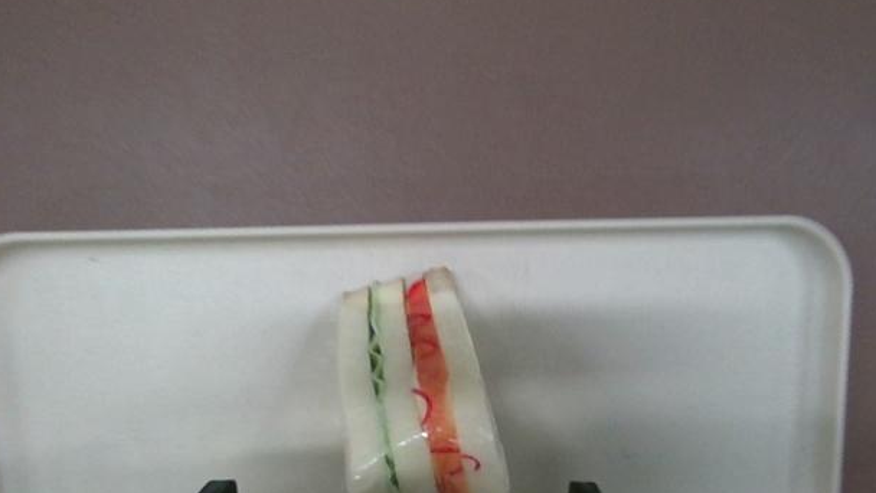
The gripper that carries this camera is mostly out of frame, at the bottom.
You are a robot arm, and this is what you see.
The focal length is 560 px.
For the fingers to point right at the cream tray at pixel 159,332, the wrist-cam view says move up.
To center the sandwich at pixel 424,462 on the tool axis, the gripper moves 0.4 cm to the right and 0.3 cm up.
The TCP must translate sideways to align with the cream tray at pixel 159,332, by 10.7 cm to the left.
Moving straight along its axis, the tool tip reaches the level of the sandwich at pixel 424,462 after 1.3 cm.
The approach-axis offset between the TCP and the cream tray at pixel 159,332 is 7.3 cm.
